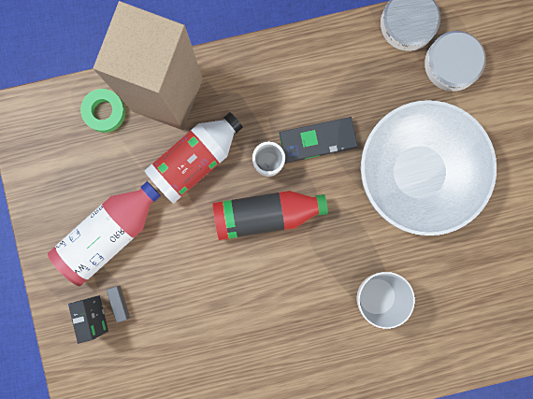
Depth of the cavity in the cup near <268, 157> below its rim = 0.060 metres
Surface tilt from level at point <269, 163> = 0 deg
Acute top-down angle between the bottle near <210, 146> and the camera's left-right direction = 41 deg
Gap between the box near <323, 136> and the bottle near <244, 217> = 0.045 metres
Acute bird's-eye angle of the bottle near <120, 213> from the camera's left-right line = 42 deg
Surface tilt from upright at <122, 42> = 90 deg
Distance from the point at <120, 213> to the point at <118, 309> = 0.145 metres
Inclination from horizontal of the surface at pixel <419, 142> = 21 deg
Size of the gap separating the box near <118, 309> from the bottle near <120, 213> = 0.029 metres
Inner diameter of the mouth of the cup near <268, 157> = 0.039 metres
